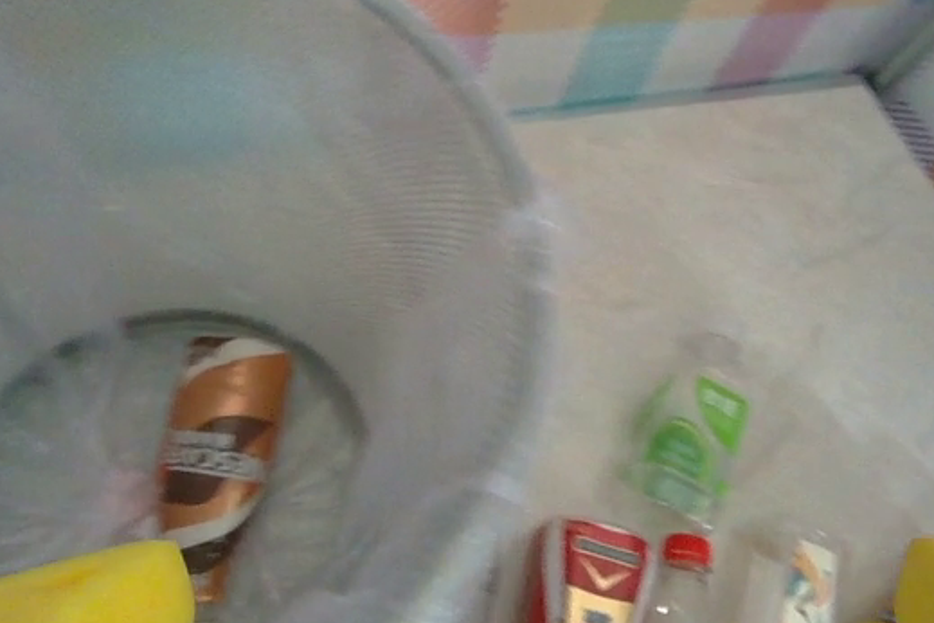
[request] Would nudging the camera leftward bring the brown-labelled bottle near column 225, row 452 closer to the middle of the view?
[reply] yes
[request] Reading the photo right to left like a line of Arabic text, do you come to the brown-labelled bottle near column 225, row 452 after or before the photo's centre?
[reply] after
